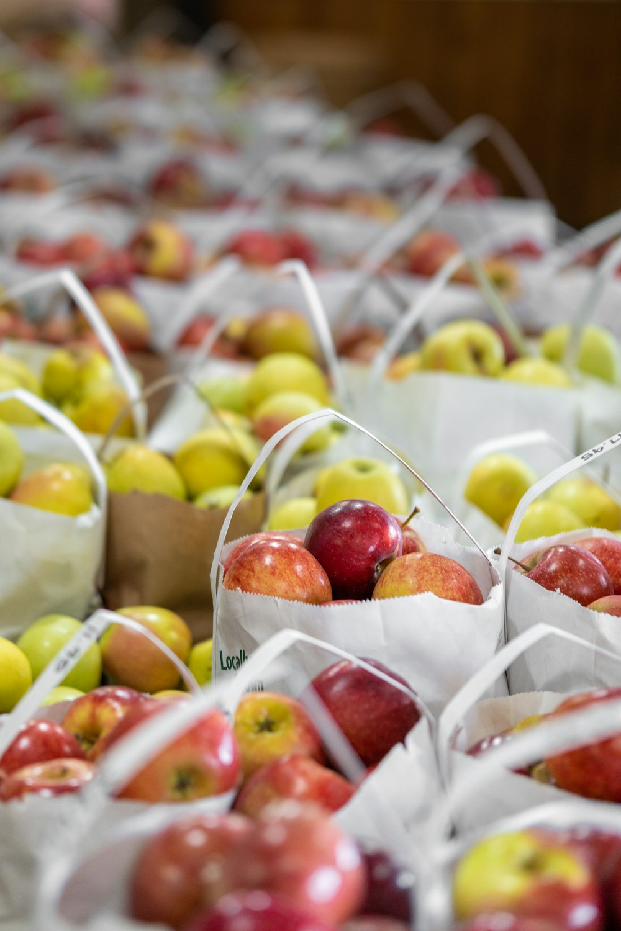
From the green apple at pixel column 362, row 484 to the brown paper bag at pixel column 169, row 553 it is 183 mm.
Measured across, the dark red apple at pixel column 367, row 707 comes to 68 mm.
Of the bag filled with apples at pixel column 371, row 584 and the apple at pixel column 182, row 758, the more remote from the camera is the bag filled with apples.
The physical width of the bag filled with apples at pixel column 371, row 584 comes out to 212 mm.
